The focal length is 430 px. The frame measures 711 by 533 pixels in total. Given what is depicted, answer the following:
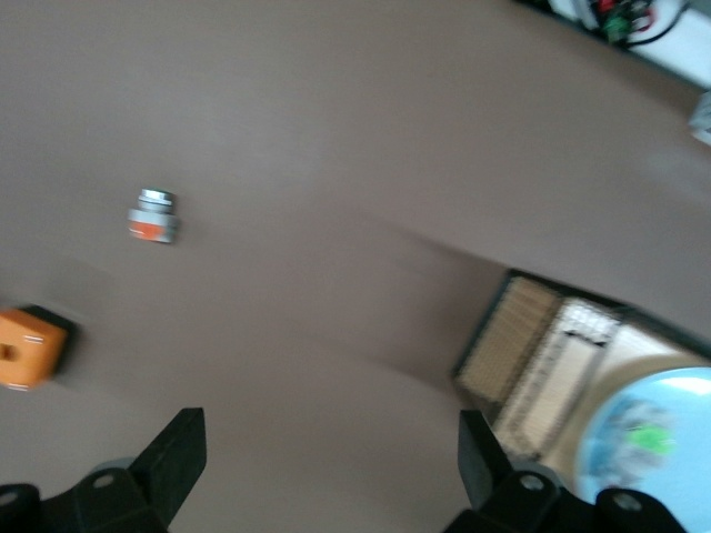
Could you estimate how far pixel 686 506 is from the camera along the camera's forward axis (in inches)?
15.08

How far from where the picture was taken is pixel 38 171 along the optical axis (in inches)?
21.65

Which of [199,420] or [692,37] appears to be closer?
[199,420]

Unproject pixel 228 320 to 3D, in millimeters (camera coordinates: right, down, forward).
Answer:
(-170, 64, 560)

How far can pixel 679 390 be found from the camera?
38.0cm

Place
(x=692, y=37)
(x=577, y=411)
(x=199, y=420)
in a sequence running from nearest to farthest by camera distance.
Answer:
(x=199, y=420)
(x=577, y=411)
(x=692, y=37)

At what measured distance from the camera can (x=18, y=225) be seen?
0.559 metres

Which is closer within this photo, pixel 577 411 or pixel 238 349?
pixel 577 411

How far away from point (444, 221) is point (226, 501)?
47.9 cm

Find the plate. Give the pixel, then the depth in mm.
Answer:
(656,443), 381 mm

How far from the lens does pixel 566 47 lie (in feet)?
1.655

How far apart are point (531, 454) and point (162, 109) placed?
56.4 cm

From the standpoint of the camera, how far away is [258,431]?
0.574 metres

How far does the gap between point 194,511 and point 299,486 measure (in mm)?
152

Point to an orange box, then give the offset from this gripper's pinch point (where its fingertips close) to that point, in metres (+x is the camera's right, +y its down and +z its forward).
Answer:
(28, 347), offset (-0.387, 0.029, 0.348)

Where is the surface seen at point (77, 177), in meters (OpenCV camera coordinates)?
(-0.362, -0.121, 0.548)

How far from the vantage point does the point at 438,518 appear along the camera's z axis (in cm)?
57.5

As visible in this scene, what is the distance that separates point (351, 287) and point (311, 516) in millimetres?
322

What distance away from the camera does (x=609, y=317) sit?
33.0cm
